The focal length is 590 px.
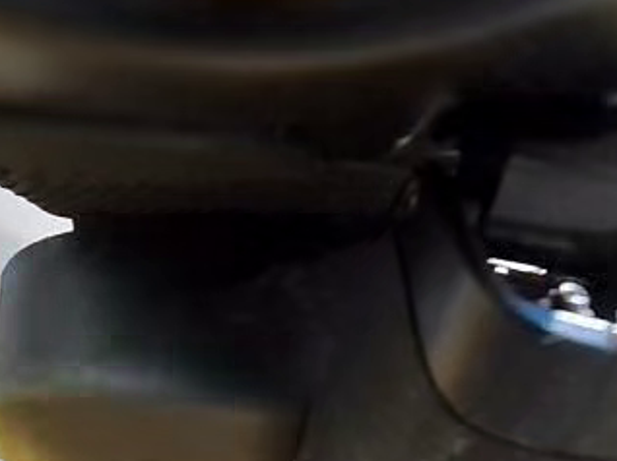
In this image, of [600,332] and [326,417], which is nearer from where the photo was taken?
[600,332]

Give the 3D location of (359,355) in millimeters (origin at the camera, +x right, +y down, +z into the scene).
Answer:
(7, 17, 76)

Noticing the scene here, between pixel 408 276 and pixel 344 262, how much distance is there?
0.012m

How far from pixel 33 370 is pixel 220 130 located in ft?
0.135

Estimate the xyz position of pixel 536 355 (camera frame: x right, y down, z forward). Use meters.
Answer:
(0.023, 0.013, 0.060)

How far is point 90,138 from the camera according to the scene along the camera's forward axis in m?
0.062

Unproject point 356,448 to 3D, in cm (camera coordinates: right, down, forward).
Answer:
(0.6, 2.9, 7.5)

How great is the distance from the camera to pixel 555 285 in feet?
0.214

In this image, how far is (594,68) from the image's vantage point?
6.1 cm

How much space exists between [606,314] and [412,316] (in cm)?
2.0

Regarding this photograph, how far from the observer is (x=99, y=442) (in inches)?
2.93

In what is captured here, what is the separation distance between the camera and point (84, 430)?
74mm

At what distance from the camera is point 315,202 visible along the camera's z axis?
7.5 cm

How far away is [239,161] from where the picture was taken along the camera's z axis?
67 millimetres

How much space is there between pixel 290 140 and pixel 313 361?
32mm

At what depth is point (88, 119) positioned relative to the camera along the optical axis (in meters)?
0.060

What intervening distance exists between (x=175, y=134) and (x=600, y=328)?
0.152ft

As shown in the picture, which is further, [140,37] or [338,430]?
[338,430]

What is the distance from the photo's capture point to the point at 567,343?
5.8 cm
